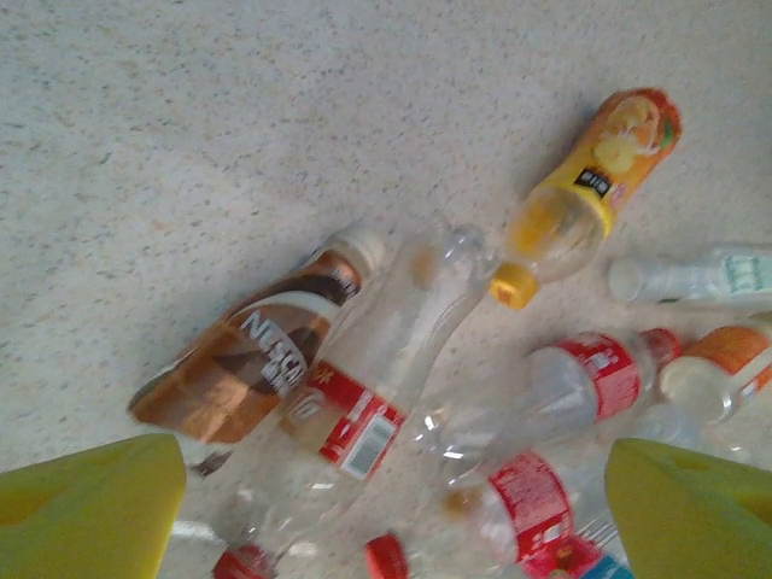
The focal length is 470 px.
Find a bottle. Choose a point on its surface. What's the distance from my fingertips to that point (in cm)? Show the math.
Where the fingertips would meet: pixel (392, 461), depth ~ 9.3 cm
Bottle: pixel (567, 216), depth ~ 31.7 cm
Forward = object depth - fingertip depth = 31.7 - 9.3 = 22.4 cm
Right of the fingertips ~ 12.2 cm
Down from the fingertips ~ -8.3 cm
Distance = sqrt(forward**2 + right**2 + down**2) = sqrt(22.4**2 + 12.2**2 + (-8.3)**2) = 26.8 cm
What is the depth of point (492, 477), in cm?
29.8
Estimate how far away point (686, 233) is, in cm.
44.2
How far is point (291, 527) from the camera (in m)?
0.258
